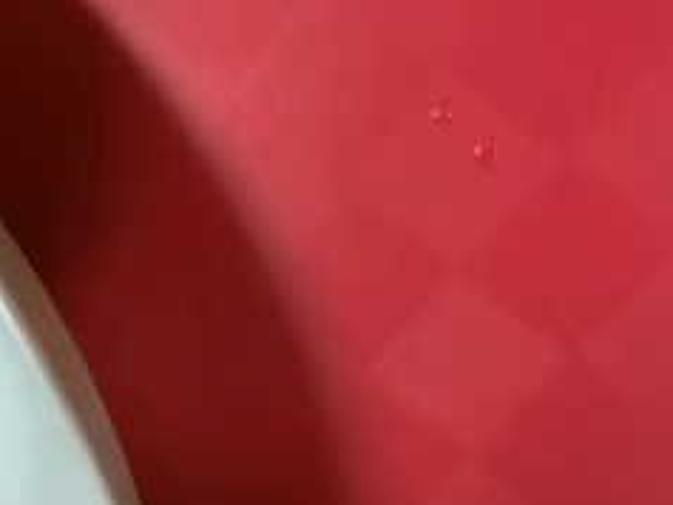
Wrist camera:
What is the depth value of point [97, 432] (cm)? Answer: About 8.7 cm.
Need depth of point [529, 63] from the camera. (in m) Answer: Close to 0.078 m.
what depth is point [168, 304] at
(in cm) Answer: 8.7 cm or so.
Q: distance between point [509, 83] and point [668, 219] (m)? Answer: Approximately 0.016 m.
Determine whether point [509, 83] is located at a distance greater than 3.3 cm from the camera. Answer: Yes.
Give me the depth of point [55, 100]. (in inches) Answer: 3.3 in or so.
